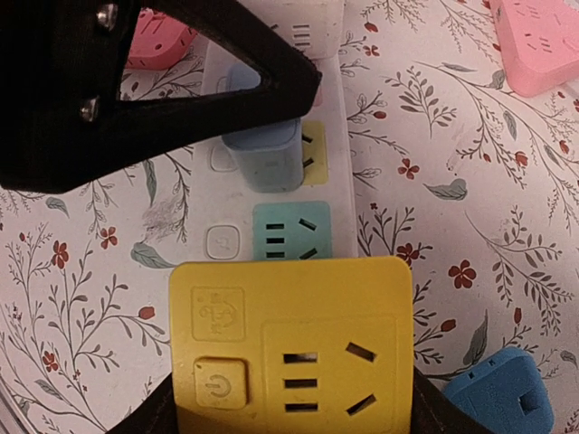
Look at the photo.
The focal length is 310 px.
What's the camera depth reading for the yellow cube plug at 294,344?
Roughly 6.4 cm.
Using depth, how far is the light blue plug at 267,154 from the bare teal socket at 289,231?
Roughly 4.4 cm.
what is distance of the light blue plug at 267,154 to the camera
Roughly 10.0 cm.
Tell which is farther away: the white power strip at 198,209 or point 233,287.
The white power strip at 198,209.
